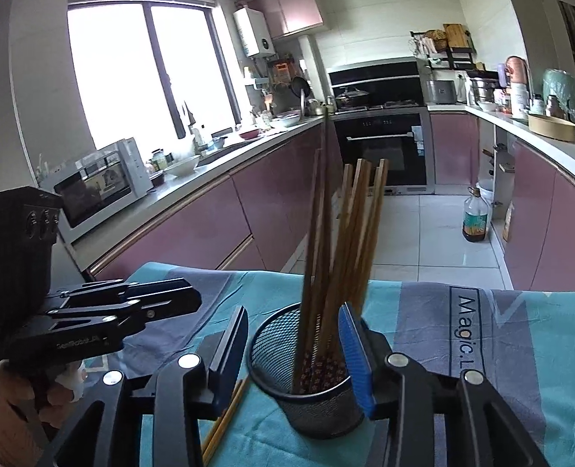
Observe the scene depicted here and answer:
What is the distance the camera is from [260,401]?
22.5 cm

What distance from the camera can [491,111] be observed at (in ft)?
3.67

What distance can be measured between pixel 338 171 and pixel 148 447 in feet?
7.62

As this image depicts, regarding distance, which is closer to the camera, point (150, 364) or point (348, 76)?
point (150, 364)

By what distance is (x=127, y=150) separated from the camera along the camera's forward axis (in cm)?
80.2

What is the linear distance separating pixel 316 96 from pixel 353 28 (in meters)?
0.85

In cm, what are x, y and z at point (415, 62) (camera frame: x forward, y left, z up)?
(182.7, -115.0, 158.8)

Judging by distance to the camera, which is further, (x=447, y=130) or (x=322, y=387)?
(x=447, y=130)

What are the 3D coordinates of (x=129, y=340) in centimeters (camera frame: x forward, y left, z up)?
(34.3, 25.7, -16.9)

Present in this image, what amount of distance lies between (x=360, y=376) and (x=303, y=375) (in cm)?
12.8

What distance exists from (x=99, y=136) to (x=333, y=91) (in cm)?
207.4

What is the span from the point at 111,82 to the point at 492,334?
182.5 centimetres

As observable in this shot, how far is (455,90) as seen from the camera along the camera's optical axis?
1580 millimetres

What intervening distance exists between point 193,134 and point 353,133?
4.255ft

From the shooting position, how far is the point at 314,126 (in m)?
2.01

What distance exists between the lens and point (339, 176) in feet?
7.57

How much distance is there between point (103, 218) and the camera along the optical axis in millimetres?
763

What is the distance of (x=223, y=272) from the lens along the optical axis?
0.43m

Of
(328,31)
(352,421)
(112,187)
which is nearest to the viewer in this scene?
(352,421)

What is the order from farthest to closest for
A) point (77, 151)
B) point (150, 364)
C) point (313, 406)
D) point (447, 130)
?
point (447, 130) > point (77, 151) > point (150, 364) > point (313, 406)

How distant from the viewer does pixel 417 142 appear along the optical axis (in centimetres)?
186.7

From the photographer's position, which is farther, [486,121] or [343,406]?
[486,121]

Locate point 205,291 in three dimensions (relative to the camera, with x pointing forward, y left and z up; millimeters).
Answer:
(404, 133, -93)
